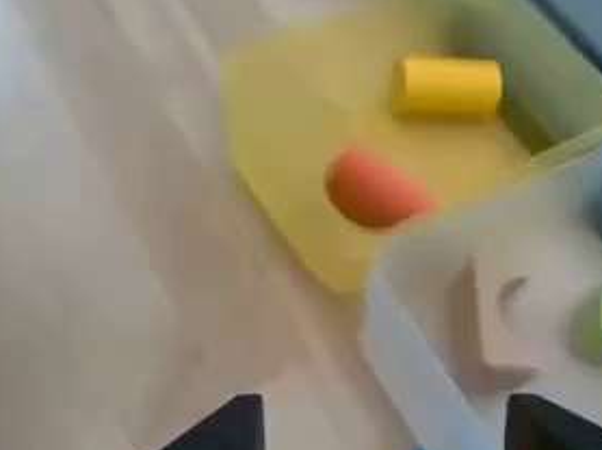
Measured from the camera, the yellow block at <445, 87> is 40.6 centimetres away.
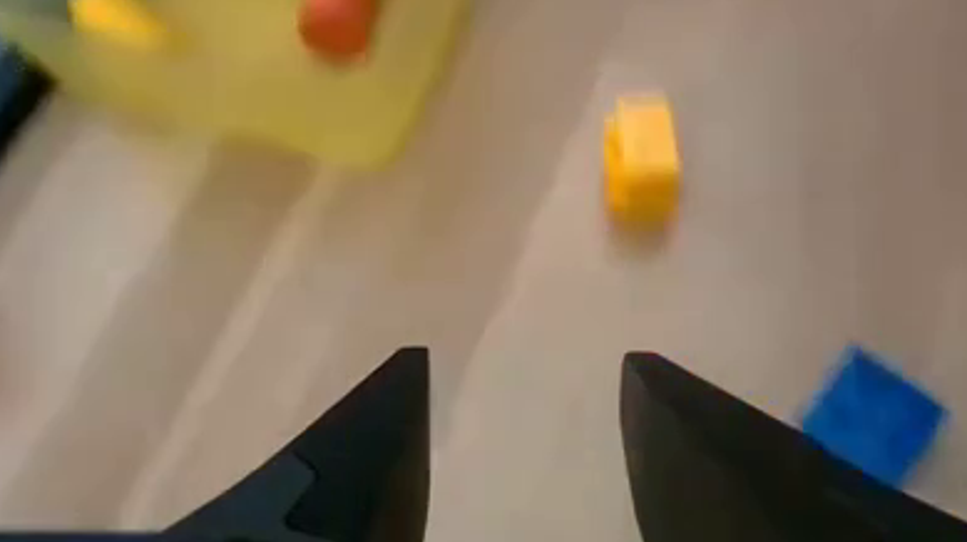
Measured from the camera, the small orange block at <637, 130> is 28.3 centimetres away.
